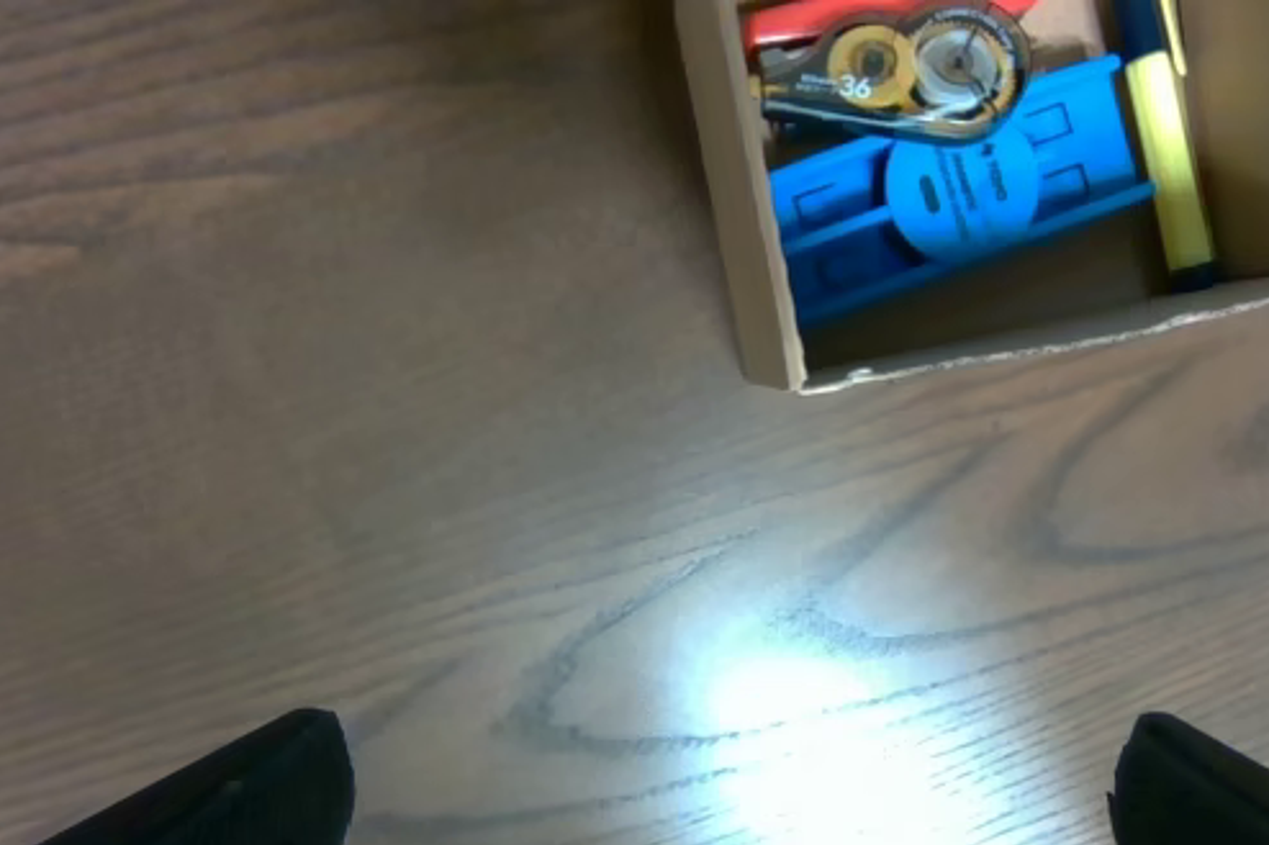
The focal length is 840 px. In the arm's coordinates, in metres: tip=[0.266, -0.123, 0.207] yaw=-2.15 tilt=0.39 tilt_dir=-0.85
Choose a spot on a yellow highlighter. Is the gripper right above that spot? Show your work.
Yellow highlighter: at (1149, 68)
Going straight down, the gripper lands at: (657, 504)
Offset right in the picture: about 0.170 m
Offset up in the picture: about 0.159 m
Picture right, in the arm's axes = (cos(yaw), sin(yaw)) = (cos(-2.15), sin(-2.15)) = (-0.547, -0.837)
Picture up, in the arm's axes = (-sin(yaw), cos(yaw)) = (0.837, -0.547)
Move = offset right * picture right + offset up * picture up = 0.170 * (-0.547, -0.837) + 0.159 * (0.837, -0.547) = (0.040, -0.229) m
Target = tip + move = (0.266, -0.123) + (0.040, -0.229) = (0.306, -0.352) m
Length of the move = sqrt(0.040^2 + (-0.229)^2) = 0.232 m
Lined up (within 0.02 m)? 0.232 >= 0.02, so no
